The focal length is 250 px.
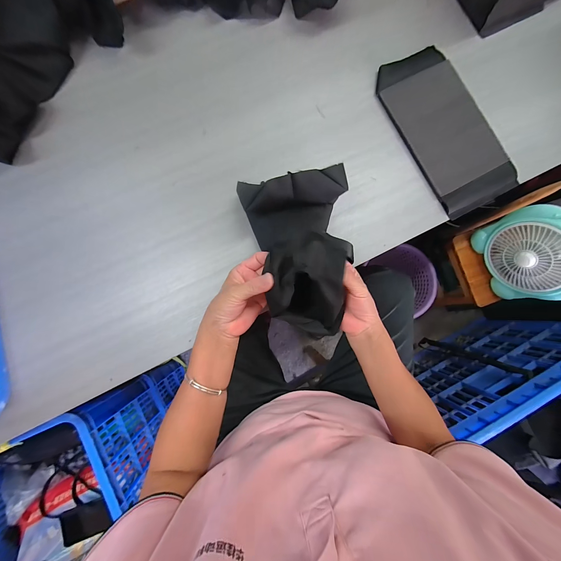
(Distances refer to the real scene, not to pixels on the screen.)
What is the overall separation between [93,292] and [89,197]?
6.23 inches

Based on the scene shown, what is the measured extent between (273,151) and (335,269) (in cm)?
25.0

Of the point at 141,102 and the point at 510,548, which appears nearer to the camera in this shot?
the point at 510,548

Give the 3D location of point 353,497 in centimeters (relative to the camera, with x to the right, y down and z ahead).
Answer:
(6.6, 19.6, 22.8)

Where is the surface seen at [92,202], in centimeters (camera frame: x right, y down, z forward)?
(-30.9, -12.8, 41.6)

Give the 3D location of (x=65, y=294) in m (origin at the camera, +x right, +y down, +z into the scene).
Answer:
(-0.337, 0.021, 0.396)

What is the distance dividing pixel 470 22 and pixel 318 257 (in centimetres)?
58.1

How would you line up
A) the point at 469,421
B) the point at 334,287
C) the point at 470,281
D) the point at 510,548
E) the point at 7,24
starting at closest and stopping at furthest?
1. the point at 510,548
2. the point at 334,287
3. the point at 7,24
4. the point at 469,421
5. the point at 470,281

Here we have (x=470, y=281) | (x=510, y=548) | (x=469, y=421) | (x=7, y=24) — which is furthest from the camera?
(x=470, y=281)

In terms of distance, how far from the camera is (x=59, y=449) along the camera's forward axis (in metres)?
0.666

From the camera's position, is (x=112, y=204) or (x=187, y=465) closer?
(x=187, y=465)

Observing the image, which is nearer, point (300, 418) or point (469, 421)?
point (300, 418)

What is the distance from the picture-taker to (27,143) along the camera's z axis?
410 mm

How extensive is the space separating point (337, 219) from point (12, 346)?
545mm

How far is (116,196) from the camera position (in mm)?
422

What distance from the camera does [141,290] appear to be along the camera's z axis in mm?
408

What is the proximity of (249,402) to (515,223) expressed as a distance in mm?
770

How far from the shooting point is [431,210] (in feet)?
1.464

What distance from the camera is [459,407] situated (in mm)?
671

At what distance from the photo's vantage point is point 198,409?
343 mm

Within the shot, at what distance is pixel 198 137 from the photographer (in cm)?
44.0

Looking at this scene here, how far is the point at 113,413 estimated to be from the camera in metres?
0.609

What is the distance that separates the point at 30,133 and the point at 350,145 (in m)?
0.528
